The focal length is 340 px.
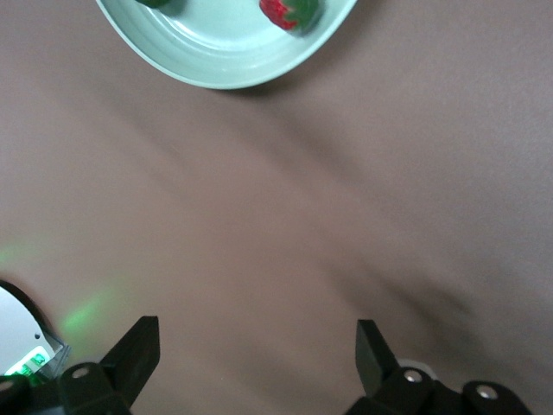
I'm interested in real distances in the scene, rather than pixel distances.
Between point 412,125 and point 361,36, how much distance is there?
63 millimetres

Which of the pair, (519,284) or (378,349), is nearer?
(378,349)

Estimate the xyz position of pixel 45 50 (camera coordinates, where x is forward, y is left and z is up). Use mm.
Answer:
(283, 200, 137)

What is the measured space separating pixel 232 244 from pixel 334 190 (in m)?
0.11

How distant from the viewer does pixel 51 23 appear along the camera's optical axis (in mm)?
270

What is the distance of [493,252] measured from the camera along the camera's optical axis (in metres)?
0.23

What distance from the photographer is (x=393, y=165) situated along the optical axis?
0.23 meters

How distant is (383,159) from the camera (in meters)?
0.23

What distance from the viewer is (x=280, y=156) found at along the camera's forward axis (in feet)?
0.83

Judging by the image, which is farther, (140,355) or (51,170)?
(51,170)

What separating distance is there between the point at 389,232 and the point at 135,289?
0.29 meters

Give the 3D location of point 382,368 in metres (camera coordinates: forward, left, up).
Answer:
(0.115, -0.036, -0.054)

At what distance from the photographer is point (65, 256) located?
407 millimetres

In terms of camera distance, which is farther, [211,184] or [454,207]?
[211,184]

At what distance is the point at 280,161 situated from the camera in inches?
10.03

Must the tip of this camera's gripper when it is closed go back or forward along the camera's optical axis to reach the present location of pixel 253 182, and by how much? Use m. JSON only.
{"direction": "forward", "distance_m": 0.107}

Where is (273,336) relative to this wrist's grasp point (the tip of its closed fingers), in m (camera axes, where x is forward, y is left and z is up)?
(0.179, -0.004, -0.067)

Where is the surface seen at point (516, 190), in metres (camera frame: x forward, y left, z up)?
(0.210, -0.150, 0.013)

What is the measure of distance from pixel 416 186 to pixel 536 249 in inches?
3.47

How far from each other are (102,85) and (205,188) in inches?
4.79

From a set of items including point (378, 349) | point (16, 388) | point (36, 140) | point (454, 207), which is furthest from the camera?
point (36, 140)

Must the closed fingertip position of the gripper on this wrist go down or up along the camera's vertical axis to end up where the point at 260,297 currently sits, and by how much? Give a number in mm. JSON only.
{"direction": "down", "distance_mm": 22}

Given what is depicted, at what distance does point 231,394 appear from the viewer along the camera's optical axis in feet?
1.36

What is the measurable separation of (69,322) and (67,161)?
27.2cm

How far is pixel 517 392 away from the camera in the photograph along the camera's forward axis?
275 millimetres

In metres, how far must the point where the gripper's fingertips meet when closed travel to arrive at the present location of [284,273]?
0.14

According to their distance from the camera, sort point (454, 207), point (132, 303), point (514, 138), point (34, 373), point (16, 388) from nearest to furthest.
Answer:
point (16, 388), point (514, 138), point (454, 207), point (132, 303), point (34, 373)
